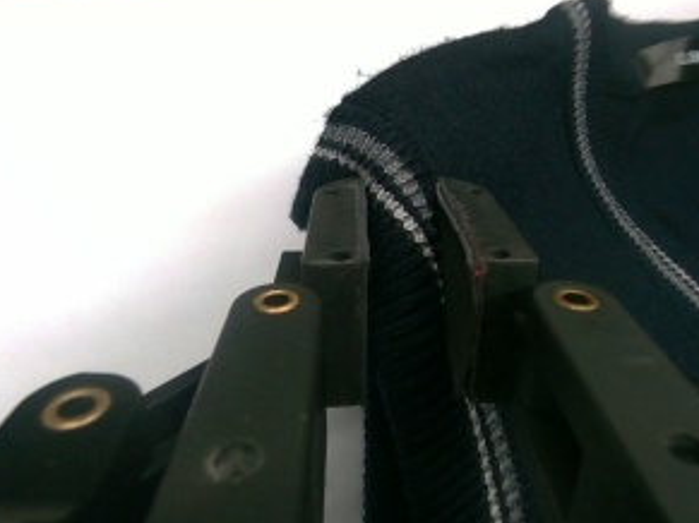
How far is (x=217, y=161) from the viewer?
0.20m

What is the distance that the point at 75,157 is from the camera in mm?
193

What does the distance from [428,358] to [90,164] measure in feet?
0.50

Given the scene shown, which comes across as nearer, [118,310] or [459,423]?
[459,423]

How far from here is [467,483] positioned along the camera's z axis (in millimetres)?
100

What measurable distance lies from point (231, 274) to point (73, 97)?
0.10m

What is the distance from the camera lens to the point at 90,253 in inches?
6.82

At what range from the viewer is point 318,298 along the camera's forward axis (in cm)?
8.0

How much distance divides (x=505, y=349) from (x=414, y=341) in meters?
0.02

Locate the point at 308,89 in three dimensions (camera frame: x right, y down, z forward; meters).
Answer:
(-0.018, -0.075, 0.228)

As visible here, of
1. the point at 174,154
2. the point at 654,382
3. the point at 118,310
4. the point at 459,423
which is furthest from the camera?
the point at 174,154

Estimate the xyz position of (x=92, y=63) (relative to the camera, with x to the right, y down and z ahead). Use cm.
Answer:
(-10.8, -8.3, 22.0)

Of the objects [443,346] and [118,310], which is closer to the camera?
[443,346]

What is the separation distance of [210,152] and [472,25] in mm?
162

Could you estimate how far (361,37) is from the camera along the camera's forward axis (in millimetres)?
254

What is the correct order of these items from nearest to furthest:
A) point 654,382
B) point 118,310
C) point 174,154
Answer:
1. point 654,382
2. point 118,310
3. point 174,154

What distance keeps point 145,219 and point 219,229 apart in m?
0.03

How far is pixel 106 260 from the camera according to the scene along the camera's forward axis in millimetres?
173

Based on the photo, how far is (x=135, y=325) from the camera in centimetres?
16.3

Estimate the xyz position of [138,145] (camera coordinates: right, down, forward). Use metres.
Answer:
(-0.080, -0.044, 0.200)

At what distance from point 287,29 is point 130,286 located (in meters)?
0.15

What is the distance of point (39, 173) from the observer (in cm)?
18.7

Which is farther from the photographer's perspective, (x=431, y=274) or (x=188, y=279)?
(x=188, y=279)
